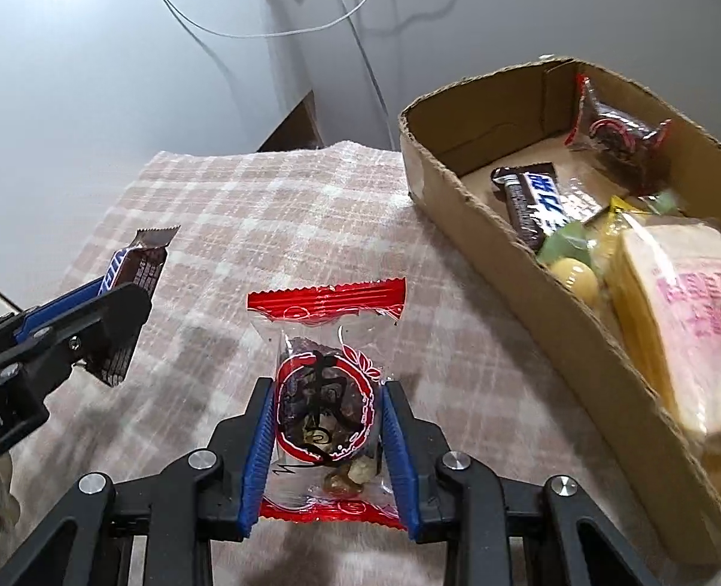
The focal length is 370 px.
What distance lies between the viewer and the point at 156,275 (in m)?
0.148

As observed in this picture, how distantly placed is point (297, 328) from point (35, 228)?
33.7cm

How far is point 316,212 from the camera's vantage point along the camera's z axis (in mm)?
236

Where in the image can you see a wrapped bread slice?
(705,326)

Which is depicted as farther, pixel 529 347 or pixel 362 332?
pixel 529 347

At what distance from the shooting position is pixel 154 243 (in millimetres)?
146

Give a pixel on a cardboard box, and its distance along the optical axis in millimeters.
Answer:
(477, 217), 135 millimeters

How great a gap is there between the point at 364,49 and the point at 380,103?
0.371 feet

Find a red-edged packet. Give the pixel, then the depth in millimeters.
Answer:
(615, 134), 170 millimeters

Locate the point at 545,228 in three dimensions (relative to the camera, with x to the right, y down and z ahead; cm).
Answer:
(8.7, -3.0, 15.6)

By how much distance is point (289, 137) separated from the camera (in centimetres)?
71.9

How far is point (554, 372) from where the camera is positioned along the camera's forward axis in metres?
0.149

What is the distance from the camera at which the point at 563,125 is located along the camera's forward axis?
230 millimetres

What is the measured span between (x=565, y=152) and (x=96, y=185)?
444 mm

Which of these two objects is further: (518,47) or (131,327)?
(518,47)

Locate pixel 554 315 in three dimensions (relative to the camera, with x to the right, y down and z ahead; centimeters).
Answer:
(7.0, 0.8, 11.9)

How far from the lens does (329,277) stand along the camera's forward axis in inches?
8.11

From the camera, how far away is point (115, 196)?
1.073 ft

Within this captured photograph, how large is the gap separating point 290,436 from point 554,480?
7.3 centimetres

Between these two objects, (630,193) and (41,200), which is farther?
(41,200)
